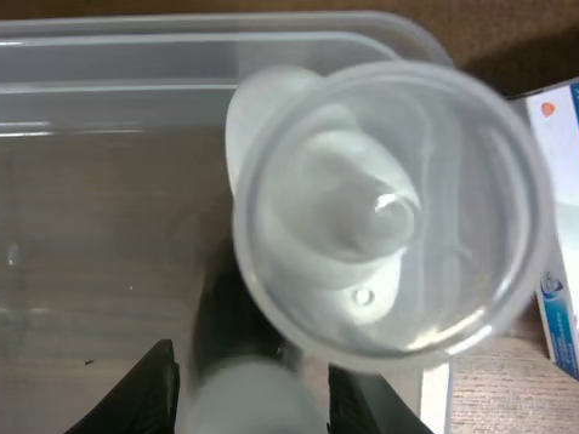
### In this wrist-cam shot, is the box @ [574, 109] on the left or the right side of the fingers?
right

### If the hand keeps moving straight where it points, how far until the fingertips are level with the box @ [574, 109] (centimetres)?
7.7

